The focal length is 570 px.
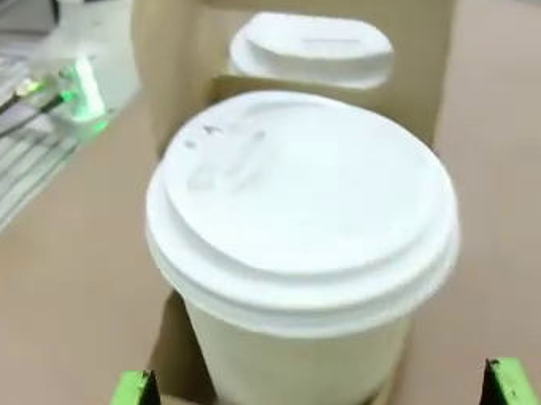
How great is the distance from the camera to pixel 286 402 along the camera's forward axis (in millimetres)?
183

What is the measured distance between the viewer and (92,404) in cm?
29.0

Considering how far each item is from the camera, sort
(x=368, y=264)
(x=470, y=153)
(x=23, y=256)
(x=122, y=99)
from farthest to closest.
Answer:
(x=122, y=99)
(x=470, y=153)
(x=23, y=256)
(x=368, y=264)

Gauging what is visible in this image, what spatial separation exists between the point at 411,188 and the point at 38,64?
71.3cm

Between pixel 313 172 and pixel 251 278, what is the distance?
38mm

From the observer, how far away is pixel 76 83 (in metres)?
0.712

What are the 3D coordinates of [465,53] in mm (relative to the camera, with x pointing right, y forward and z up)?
(208, 583, 162)

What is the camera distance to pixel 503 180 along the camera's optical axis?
1.385 feet

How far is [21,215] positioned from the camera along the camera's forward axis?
1.347 feet

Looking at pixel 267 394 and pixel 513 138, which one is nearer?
pixel 267 394

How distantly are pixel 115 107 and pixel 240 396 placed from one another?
0.617 metres

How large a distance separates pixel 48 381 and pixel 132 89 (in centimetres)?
50.8

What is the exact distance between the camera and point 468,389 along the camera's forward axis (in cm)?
28.8

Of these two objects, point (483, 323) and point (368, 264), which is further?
point (483, 323)

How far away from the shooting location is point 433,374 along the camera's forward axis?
298 millimetres

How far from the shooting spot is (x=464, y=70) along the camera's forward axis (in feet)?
1.814

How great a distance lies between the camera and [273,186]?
15.8 centimetres

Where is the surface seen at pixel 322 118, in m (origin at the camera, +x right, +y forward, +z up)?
(0.016, 0.180, 0.026)

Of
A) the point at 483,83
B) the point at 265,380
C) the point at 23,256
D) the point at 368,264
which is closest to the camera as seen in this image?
the point at 368,264

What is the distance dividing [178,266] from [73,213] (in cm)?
28.7

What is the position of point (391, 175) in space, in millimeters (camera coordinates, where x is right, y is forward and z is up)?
(34, 162, 8)

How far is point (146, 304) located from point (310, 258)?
0.735 feet
